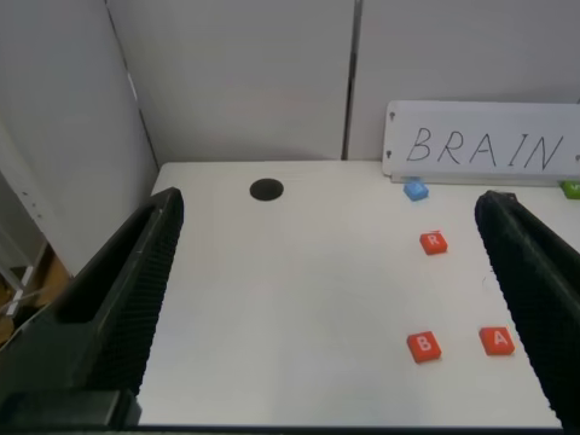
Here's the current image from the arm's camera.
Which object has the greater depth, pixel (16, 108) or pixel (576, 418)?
pixel (16, 108)
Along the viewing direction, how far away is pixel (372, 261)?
57cm
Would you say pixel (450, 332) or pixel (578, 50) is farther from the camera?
pixel (578, 50)
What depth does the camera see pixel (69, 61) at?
46cm
